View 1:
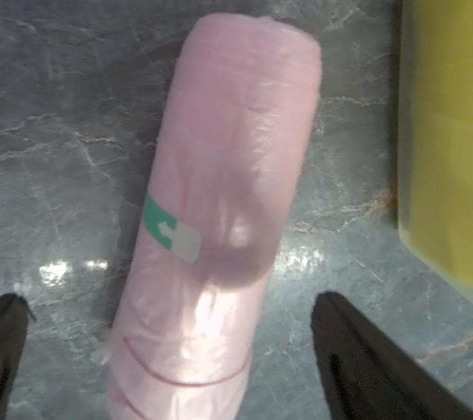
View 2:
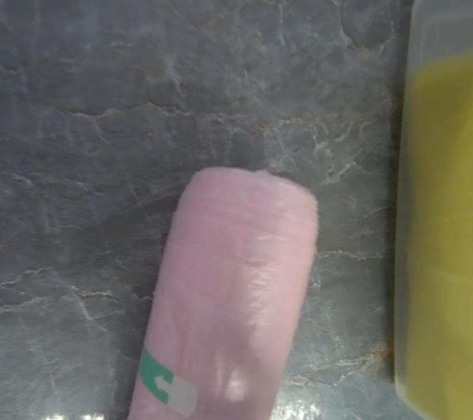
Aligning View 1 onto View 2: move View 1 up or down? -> Down
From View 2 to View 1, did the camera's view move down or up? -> Down
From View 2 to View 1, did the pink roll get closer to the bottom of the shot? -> No
